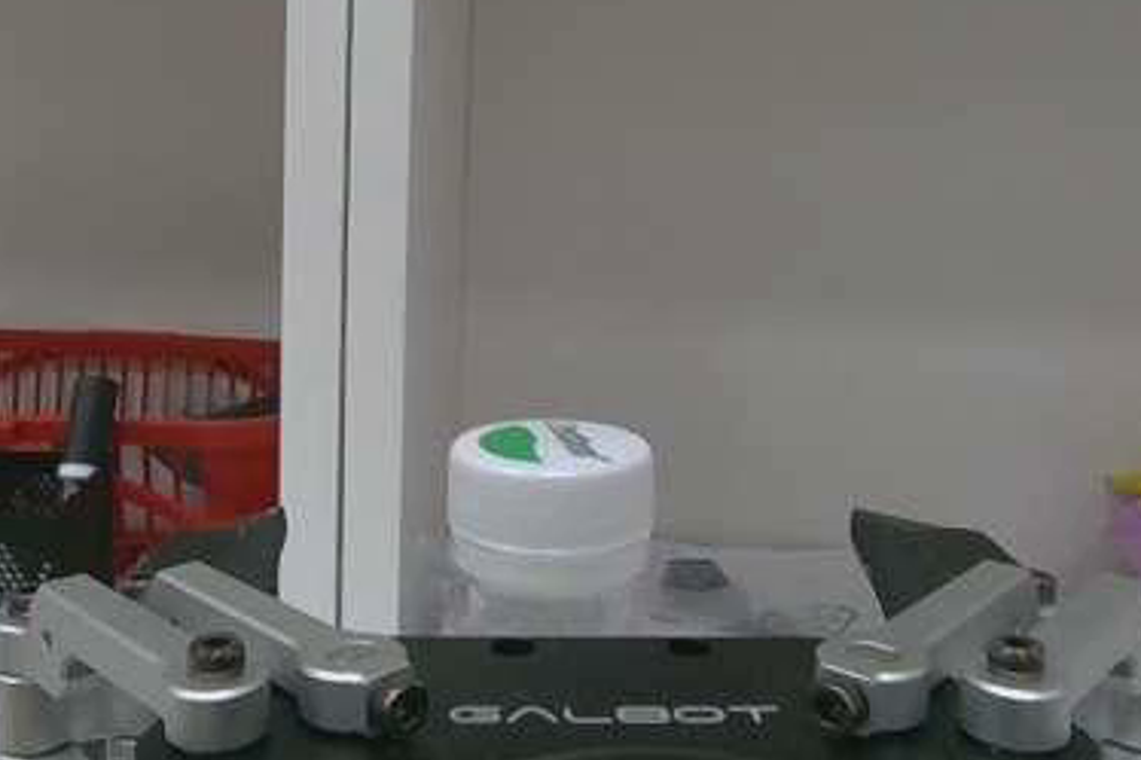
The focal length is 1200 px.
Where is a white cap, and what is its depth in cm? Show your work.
Position in the image: (550, 495)
Endpoints: (449, 508), (654, 508)
Apparent span = 654 - 449 = 205 px
Physical span ~ 3.3 cm
Distance from the camera = focal length * physical span / apparent span = 1200 * 3.3 / 205 = 19.3 cm
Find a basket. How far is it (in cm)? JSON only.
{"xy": [199, 395], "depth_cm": 60.1}
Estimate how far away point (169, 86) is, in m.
0.594
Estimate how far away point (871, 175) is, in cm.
59.0
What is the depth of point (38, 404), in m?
0.605
